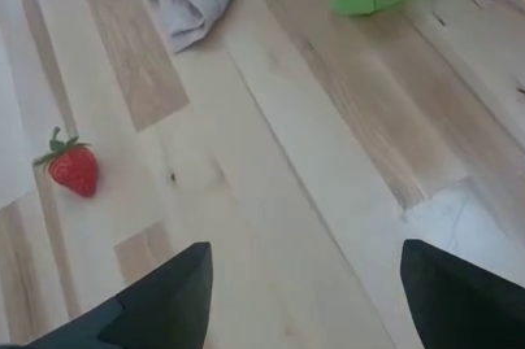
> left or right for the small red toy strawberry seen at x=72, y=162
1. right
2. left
2
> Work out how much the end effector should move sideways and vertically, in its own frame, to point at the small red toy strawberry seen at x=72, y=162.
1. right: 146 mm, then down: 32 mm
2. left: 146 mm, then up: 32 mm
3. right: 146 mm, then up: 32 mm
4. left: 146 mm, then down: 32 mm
4
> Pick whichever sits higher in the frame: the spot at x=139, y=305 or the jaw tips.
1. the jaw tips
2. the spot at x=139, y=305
1
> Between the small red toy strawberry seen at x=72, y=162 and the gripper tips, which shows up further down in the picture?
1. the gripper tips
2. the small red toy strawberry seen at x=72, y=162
1
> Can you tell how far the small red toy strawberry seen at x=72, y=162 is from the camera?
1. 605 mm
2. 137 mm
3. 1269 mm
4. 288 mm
4
